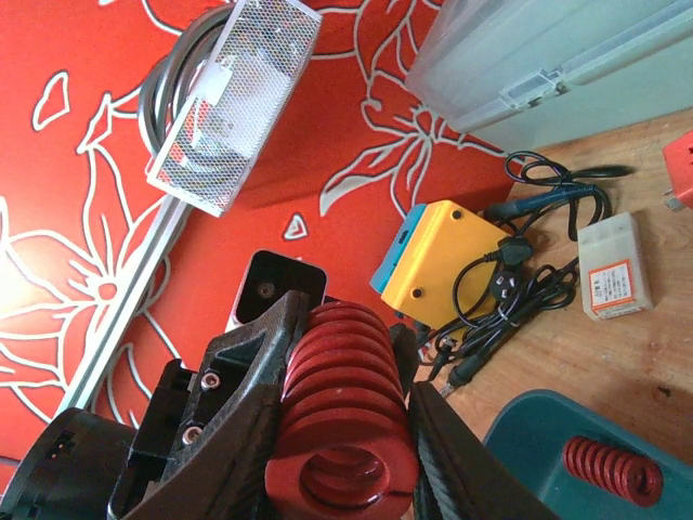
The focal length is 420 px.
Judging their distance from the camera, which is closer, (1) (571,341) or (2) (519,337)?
(1) (571,341)

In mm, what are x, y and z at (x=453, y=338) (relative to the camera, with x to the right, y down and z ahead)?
(135, 99, 516)

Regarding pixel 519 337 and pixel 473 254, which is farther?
pixel 473 254

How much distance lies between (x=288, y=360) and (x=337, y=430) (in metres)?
0.036

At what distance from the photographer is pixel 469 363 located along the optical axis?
491mm

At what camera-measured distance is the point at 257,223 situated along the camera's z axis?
631 mm

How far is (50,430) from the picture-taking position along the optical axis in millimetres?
199

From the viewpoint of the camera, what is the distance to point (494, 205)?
0.539 meters

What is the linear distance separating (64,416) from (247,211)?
0.445 m

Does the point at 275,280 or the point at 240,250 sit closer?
the point at 275,280

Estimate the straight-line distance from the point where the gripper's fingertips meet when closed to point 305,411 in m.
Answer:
0.017

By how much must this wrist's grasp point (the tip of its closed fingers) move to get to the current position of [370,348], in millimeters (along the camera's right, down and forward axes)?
(6, -11, 7)

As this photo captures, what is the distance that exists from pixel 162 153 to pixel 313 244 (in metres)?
0.264

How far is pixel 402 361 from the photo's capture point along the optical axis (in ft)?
0.390

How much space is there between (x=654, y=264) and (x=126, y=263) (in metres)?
0.628

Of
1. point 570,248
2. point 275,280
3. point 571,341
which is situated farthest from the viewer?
point 570,248

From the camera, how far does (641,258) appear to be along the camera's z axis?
0.350 metres

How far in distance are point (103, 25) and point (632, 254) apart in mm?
679

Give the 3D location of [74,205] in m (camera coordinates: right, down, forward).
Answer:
(-0.376, -0.073, 0.582)

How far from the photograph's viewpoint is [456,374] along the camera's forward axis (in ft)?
1.633

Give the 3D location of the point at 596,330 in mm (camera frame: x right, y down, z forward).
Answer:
(225, 65, 371)

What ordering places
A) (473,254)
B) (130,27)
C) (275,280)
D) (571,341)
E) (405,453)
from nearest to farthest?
(405,453)
(275,280)
(571,341)
(473,254)
(130,27)

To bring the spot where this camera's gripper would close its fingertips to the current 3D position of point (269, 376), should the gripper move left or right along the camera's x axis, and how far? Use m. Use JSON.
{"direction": "left", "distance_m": 0.021}

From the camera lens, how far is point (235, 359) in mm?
160

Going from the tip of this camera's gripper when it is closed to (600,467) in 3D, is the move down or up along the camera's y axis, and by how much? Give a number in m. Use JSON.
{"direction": "down", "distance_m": 0.106}

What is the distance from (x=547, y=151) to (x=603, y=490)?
0.441m

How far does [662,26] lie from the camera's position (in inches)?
12.09
